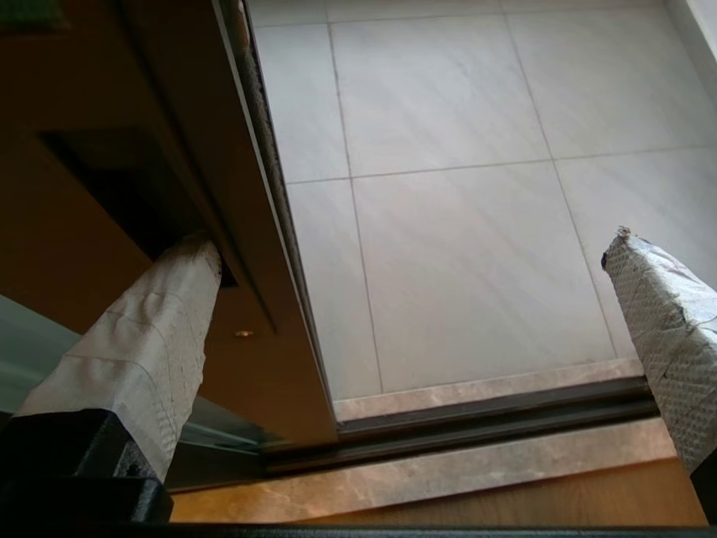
[INFO] front-most of pixel (397, 260), pixel (491, 96): Pixel (397, 260).
[INFO] pixel (682, 45) range from camera: 1.6 m.
[INFO] distance camera to the floor track near (479, 418): 1.1 m.
[INFO] pixel (672, 126)–the floor track near (479, 418) distance: 1.1 m.
[INFO] pixel (672, 126) behind pixel (358, 360) (depth): 0.3 m.
[INFO] pixel (351, 308) range from camera: 1.2 m.
[INFO] pixel (303, 148) depth estimate: 1.4 m.
